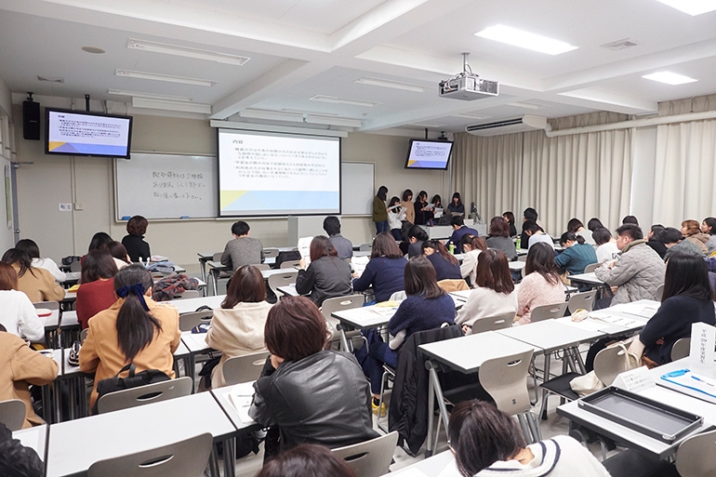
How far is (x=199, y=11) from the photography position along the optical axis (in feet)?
12.8

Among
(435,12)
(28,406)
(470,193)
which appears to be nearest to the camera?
(28,406)

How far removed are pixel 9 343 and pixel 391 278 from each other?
271 cm

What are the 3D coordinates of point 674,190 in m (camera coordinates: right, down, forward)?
(4.91, -0.75, 7.54)

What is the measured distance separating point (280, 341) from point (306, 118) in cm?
754

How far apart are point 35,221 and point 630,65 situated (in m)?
8.44

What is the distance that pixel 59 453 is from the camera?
1.59m

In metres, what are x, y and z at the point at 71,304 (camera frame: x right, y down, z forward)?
(-2.54, 0.59, 4.31)

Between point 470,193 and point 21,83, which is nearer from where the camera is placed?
point 21,83

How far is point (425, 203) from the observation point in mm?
10922

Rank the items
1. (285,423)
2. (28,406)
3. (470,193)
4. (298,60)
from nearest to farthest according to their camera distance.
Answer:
(285,423) < (28,406) < (298,60) < (470,193)

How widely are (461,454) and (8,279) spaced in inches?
113

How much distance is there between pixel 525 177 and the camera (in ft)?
32.5

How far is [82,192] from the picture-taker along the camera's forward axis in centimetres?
779

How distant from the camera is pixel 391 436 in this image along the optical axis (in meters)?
1.59

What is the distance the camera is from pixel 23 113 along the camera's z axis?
273 inches

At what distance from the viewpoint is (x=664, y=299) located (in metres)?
2.64

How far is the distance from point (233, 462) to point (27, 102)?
6.98 metres

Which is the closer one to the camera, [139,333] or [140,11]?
[139,333]

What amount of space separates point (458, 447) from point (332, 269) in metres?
3.12

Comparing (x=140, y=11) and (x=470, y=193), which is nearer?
(x=140, y=11)

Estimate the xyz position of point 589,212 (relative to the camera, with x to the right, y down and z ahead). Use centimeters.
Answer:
(416, -47, 876)

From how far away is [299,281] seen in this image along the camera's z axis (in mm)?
4297
